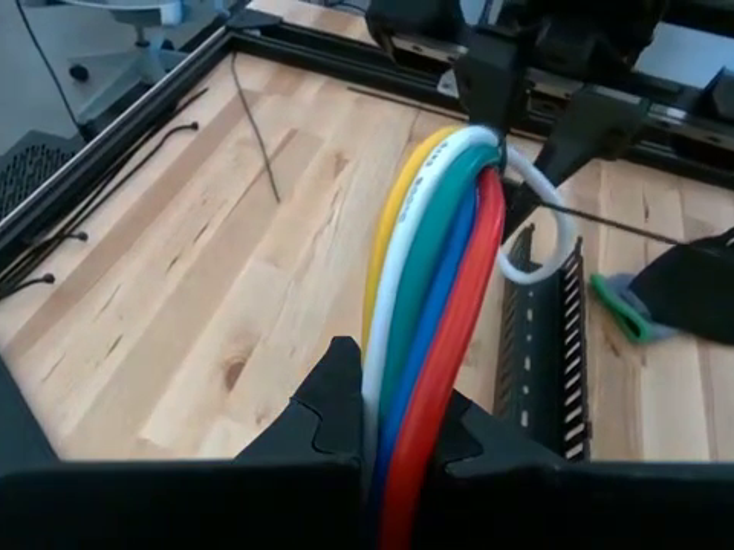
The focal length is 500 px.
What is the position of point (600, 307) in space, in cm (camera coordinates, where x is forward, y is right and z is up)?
(46.8, 21.1, -3.0)

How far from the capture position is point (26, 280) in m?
0.391

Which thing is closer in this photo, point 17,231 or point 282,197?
point 17,231

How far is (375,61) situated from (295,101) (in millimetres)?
128

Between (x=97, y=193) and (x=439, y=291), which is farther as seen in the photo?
(x=97, y=193)

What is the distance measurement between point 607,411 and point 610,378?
3.2cm

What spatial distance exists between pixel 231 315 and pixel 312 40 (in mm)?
437

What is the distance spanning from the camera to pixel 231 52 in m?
0.647

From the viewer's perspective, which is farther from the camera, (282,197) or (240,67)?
(240,67)

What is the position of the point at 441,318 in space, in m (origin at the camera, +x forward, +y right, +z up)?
(0.077, 0.011, -0.007)

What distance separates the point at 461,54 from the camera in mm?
244

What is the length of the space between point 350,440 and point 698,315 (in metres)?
0.497

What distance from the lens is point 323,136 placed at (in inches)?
22.25

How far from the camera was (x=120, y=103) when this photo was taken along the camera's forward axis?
175.7 cm

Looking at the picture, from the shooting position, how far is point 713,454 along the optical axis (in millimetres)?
394

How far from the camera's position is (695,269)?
1.599 ft

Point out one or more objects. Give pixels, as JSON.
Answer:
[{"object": "cables", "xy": [422, 291]}]

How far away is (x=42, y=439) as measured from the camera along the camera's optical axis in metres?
0.316
